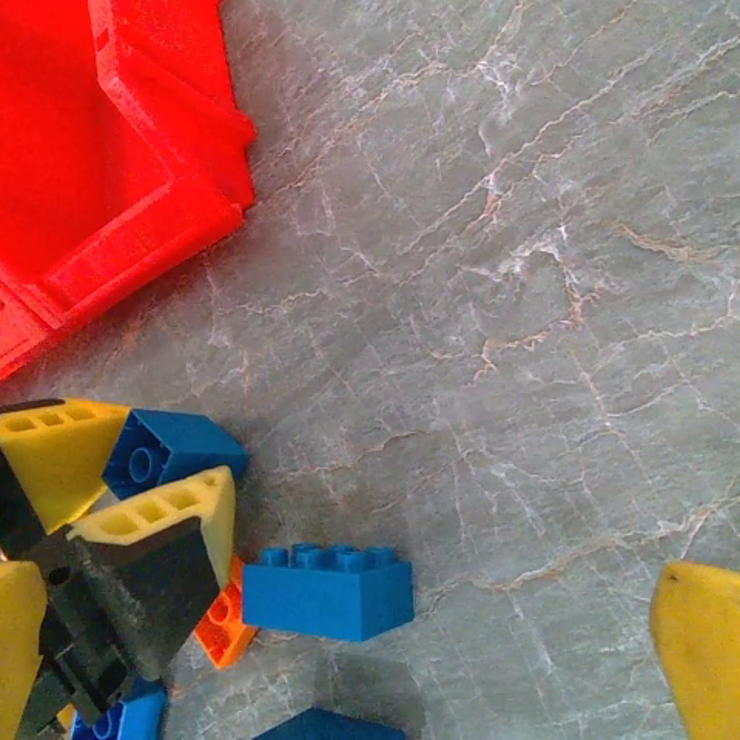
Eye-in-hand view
Once the photo is flipped left to right, which side of the frame holds the orange lego @ (222, 632), right or left?
(A) left
(B) right
=> B
If someone wants the gripper to touch the orange lego @ (222, 632), which way, left or right, should they move it in the camera's view?
(A) left
(B) right
=> A
